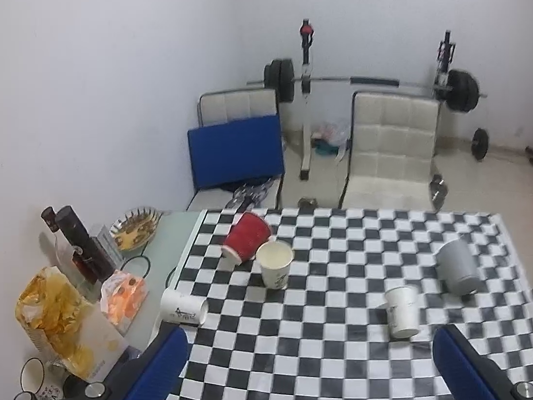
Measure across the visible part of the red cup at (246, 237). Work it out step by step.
Actual span ≈ 11.0 cm
Opposite edges: (235, 253), (262, 218)
Span in the image = √((262 − 235)² + (253 − 218)²) = 44 px
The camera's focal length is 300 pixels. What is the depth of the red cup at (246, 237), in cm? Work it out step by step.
Depth = focal length × actual span / span in the image = 300 × 11.0 / 44 = 75.0 cm
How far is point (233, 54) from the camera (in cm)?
177.4
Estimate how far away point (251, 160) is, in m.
1.448
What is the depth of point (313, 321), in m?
0.625
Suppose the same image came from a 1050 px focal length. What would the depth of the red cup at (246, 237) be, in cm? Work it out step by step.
Depth = focal length × actual span / span in the image = 1050 × 11.0 / 44 = 262.5 cm
